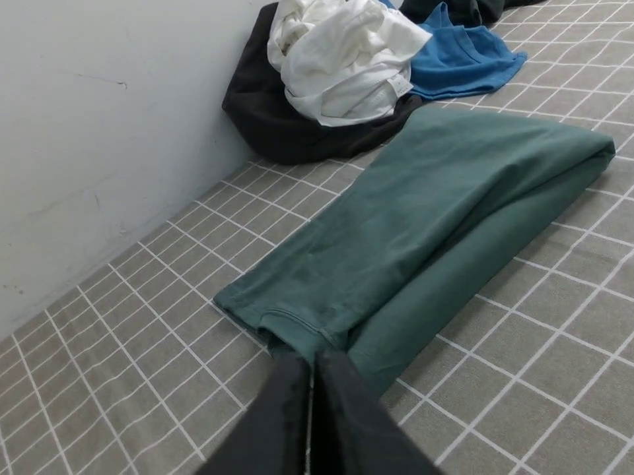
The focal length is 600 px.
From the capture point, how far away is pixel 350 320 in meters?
0.451

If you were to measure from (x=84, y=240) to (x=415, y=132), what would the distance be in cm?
44.0

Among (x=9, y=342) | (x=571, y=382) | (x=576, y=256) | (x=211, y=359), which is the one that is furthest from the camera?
(x=9, y=342)

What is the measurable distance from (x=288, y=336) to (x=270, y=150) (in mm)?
377

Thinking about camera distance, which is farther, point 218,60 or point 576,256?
point 218,60

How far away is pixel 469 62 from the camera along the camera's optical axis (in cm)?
77.3

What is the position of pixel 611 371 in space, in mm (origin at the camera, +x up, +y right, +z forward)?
(-84, 185, 383)

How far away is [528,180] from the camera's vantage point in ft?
1.616

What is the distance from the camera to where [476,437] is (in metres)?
0.382

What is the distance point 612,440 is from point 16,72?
65.6cm

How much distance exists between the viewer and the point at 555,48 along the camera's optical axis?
29.37 inches

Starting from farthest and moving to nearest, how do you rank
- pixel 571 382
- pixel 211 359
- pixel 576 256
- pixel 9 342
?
1. pixel 9 342
2. pixel 211 359
3. pixel 576 256
4. pixel 571 382

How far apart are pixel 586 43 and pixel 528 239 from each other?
361 millimetres

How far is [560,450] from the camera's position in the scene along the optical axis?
355 mm

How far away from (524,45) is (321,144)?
0.967ft

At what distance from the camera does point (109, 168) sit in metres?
0.751

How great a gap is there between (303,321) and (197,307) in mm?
174

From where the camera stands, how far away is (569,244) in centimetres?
48.3

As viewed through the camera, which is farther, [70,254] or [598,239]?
[70,254]

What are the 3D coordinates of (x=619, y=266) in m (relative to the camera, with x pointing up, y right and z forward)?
(-0.021, 0.221, 0.446)

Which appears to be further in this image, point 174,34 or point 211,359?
point 174,34

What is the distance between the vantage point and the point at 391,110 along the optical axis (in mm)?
742

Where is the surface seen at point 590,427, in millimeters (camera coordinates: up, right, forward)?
(-113, 162, 359)
